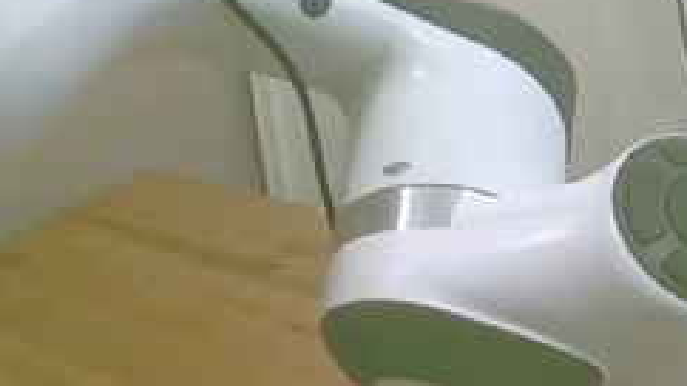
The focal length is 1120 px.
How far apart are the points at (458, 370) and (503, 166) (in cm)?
8.2
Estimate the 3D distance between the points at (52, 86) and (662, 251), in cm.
21.2
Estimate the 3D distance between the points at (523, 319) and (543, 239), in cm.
3.0
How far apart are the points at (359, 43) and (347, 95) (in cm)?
3.4
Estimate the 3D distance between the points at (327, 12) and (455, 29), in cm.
5.7
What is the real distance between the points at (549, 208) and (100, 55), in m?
0.170
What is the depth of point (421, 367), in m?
0.405
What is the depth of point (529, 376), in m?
0.402
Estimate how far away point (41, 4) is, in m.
0.368
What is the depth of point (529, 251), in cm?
39.8
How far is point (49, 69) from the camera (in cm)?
36.9
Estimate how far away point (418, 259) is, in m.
0.412
